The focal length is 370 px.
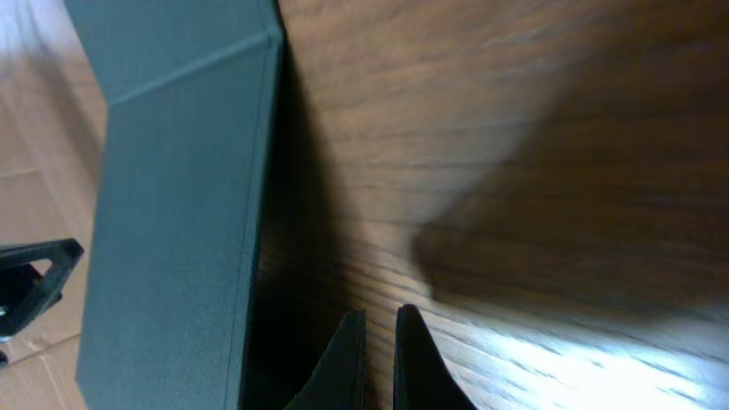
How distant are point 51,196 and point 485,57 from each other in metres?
0.987

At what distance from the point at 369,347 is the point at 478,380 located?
0.044 meters

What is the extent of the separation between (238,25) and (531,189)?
0.095 m

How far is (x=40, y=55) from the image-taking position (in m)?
0.324

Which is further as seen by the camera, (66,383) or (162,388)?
(66,383)

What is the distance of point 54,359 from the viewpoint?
0.834 metres

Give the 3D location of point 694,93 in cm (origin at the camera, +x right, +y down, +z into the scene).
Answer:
(4.6, -1.5, 5.0)

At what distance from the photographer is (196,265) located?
12.5cm

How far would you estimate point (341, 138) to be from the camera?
10.2 centimetres

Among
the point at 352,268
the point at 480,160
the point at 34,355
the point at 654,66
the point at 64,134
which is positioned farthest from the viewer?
the point at 34,355

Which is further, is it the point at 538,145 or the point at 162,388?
the point at 162,388

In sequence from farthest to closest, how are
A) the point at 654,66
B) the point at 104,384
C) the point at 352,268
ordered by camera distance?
the point at 104,384 > the point at 352,268 > the point at 654,66

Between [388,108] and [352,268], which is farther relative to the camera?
[352,268]

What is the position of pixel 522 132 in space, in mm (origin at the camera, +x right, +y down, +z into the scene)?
(30, -13, 68)

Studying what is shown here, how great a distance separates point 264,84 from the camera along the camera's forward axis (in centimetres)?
10.5

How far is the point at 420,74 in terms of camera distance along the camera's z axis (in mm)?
78

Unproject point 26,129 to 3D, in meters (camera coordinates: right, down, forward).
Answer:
(-0.576, -0.128, 0.631)

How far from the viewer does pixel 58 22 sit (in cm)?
24.7

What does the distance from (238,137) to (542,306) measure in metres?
0.093

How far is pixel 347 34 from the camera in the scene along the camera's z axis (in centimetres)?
8.7

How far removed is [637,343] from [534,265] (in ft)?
0.072

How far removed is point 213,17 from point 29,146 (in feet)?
2.781

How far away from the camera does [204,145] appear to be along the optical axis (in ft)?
0.422
